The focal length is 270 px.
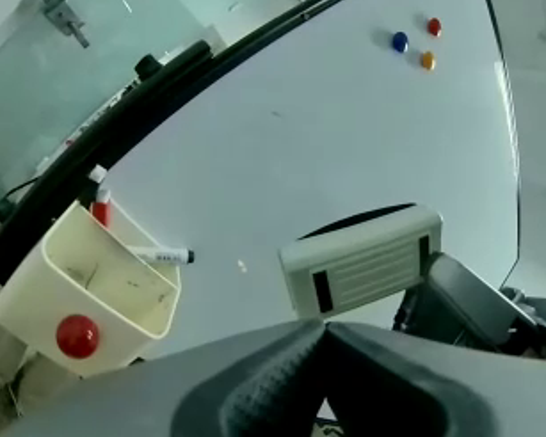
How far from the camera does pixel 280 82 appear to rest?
0.873ft

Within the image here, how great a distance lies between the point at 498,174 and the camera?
20.99 inches

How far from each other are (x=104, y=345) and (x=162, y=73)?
0.22 m

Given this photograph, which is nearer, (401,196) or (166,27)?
(401,196)

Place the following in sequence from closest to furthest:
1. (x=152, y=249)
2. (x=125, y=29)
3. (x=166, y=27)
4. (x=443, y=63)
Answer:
(x=152, y=249)
(x=443, y=63)
(x=125, y=29)
(x=166, y=27)

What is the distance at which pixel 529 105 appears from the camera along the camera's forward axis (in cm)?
169.5

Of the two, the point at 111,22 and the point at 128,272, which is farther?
the point at 111,22

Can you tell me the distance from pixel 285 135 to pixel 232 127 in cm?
6.0

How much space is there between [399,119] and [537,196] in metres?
3.32

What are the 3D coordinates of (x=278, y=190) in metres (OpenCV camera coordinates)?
(0.006, -0.032, 0.309)

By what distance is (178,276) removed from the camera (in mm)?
269

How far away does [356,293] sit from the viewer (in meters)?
0.16

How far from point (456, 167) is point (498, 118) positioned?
214 mm

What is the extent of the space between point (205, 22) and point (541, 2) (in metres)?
2.39

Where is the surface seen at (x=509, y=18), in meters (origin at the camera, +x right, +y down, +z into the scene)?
(1.858, -1.613, 1.287)

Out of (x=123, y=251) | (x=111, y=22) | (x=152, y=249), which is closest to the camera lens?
(x=123, y=251)

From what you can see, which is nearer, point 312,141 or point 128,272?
point 128,272

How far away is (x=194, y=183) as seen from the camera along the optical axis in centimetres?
27.2

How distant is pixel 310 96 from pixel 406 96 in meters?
0.17

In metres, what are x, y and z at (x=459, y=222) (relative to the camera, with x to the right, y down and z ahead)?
(0.411, 0.018, 0.508)

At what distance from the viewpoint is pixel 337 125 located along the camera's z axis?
0.31 m

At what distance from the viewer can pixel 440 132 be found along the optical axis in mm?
387

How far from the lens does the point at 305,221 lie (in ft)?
1.10
